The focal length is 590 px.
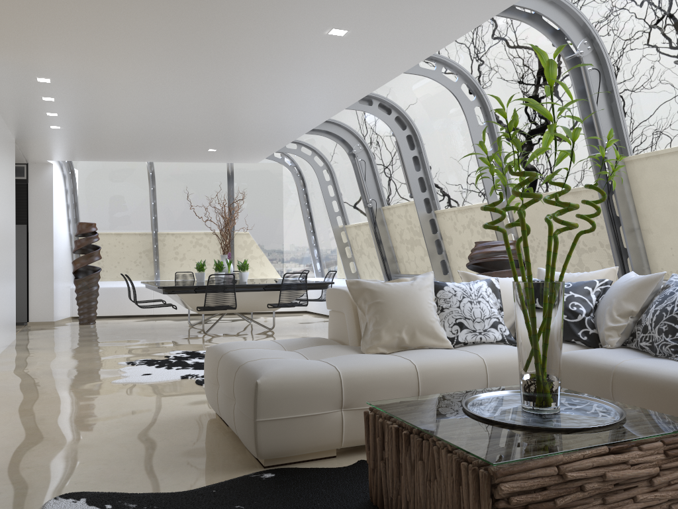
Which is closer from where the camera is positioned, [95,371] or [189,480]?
[189,480]

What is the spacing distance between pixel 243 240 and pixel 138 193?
90.7 inches

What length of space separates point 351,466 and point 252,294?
18.8 ft

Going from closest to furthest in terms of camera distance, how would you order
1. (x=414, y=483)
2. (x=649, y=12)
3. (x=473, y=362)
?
(x=414, y=483) → (x=473, y=362) → (x=649, y=12)

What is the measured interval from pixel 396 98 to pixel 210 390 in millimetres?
5049

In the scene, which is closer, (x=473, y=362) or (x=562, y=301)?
(x=562, y=301)

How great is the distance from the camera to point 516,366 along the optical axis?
11.4 feet

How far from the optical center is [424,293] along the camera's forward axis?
3.78m

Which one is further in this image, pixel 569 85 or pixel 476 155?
pixel 476 155

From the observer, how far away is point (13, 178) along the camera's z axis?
8.40m

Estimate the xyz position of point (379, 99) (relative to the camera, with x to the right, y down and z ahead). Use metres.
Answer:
(0.53, -2.05, 7.80)

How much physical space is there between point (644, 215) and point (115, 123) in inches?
249

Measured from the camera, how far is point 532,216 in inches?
251

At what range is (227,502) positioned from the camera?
251 cm

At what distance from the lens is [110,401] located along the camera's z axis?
14.6 feet

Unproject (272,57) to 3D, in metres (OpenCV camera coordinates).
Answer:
(-0.61, -1.79, 5.34)

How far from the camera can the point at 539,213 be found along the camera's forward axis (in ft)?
20.6

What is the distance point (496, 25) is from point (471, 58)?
70 cm

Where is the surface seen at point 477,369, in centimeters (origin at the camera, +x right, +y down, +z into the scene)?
(80, 66, 338)

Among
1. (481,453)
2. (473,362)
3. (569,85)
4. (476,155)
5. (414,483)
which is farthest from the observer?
(476,155)

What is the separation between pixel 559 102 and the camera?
5.68 m

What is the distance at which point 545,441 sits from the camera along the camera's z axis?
77.0 inches

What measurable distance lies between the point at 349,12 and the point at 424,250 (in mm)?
4729
